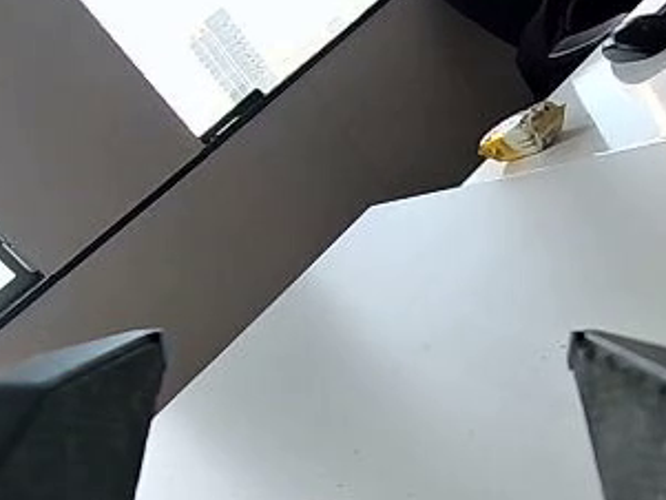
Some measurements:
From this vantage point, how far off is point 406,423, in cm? I'd estimate 48.0 centimetres.
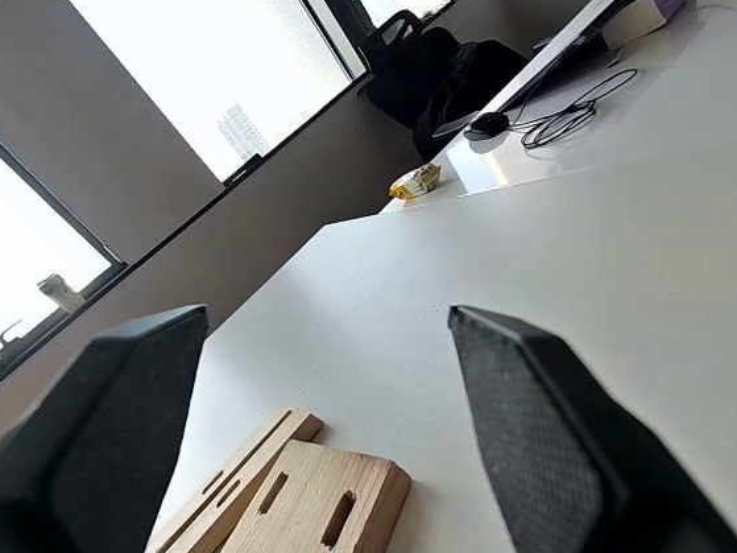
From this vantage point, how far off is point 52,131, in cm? I'd estimate 122.7 centimetres.
